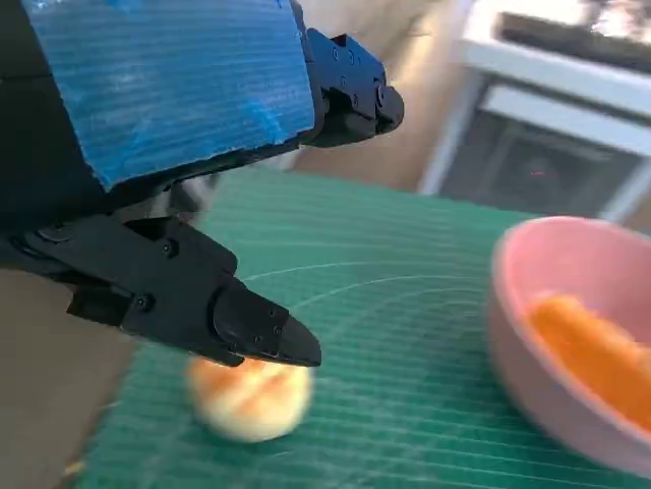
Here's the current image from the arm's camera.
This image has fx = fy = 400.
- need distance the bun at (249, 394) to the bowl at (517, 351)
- ~17.0 centimetres
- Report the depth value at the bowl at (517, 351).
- ~25.4 centimetres
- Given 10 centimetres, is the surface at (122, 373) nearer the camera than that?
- no
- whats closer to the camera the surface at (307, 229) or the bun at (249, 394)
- the bun at (249, 394)
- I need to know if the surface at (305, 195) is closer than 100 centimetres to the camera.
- yes
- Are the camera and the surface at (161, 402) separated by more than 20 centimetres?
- yes
